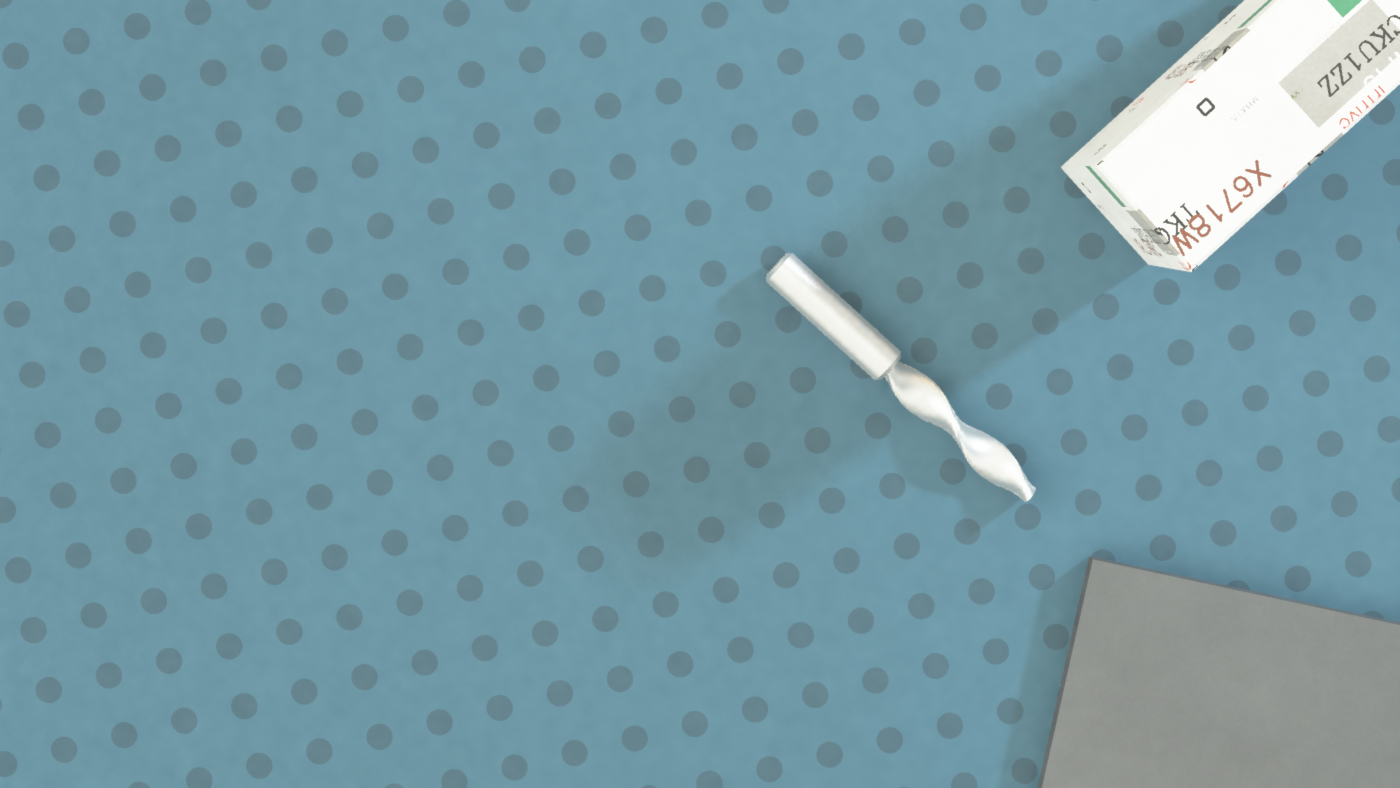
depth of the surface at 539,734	791 mm
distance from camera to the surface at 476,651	790 mm
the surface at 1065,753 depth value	784 mm
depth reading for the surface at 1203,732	784 mm
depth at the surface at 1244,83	713 mm
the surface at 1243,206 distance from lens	715 mm
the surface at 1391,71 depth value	713 mm
